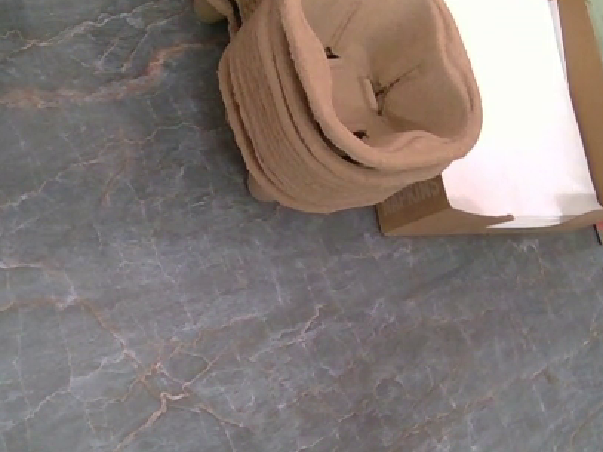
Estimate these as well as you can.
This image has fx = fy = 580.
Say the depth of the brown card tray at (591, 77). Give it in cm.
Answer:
about 48.9 centimeters
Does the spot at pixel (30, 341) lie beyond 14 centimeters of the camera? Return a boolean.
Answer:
true
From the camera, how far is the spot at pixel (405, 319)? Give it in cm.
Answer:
about 37.7 centimeters
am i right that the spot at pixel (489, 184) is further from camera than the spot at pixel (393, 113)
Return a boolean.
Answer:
true
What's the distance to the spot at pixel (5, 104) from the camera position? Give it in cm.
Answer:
about 27.4 centimeters
